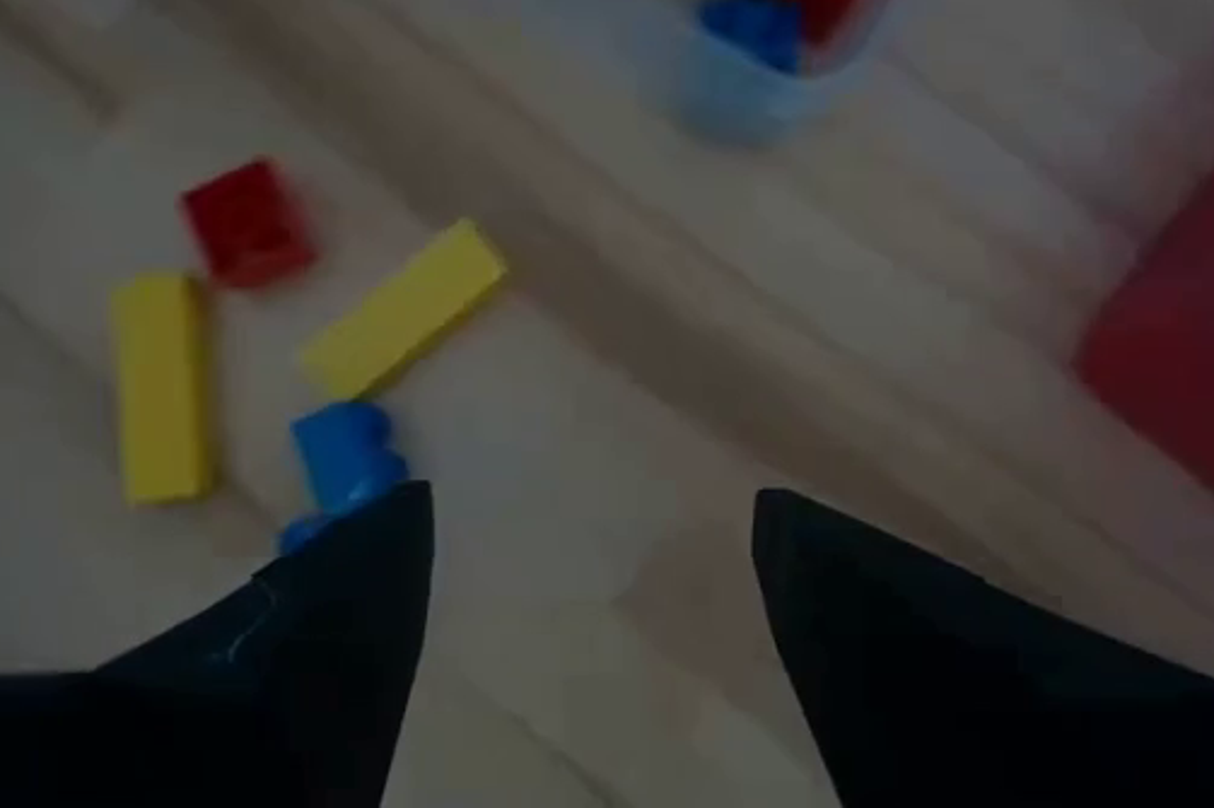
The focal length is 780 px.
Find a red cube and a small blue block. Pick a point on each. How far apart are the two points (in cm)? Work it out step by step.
Red cube: at (252, 220), depth ≈ 25.0 cm
Small blue block: at (341, 445), depth ≈ 23.3 cm
Offset across the image ≈ 7.8 cm
Depth offset = 25.0 - 23.3 = 1.7 cm
Total distance = √(offset across the image² + depth offset²) = √(7.8² + 1.7²) = 8.0 cm
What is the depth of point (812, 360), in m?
0.262
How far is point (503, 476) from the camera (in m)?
0.263
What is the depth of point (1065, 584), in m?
0.253
